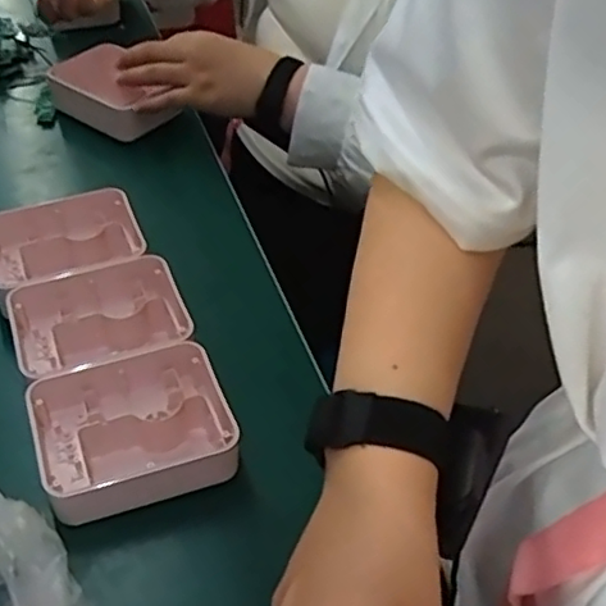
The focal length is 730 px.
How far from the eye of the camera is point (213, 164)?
713mm

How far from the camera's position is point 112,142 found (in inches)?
29.71

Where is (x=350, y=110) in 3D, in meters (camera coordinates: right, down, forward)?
(0.042, -0.180, 0.717)

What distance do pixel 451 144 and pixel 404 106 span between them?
3.1 centimetres

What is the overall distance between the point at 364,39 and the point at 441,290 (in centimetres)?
51.2

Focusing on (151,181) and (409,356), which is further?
(151,181)

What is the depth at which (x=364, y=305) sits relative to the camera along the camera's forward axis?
35.3 cm

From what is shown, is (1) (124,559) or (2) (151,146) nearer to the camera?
(1) (124,559)

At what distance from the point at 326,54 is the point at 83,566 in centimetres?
57.4

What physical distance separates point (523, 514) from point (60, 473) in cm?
28.8

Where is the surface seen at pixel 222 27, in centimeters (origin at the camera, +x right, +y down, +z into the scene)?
(-11.9, -39.3, 106.6)

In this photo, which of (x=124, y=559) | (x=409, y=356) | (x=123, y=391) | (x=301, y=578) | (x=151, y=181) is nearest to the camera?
(x=301, y=578)

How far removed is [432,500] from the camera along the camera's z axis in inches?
12.28

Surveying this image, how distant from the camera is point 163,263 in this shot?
567mm

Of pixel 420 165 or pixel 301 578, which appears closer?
pixel 301 578

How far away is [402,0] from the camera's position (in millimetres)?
324

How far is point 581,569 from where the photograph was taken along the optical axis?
340 mm

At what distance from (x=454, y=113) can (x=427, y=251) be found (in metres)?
0.061

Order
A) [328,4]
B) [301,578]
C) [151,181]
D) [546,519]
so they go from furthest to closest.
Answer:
[328,4] > [151,181] > [546,519] > [301,578]

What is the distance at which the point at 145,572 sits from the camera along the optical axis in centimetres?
46.5

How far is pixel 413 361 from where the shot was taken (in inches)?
12.82

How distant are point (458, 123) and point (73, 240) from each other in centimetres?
38.1

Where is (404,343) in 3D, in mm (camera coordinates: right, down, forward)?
(43, 18, 327)
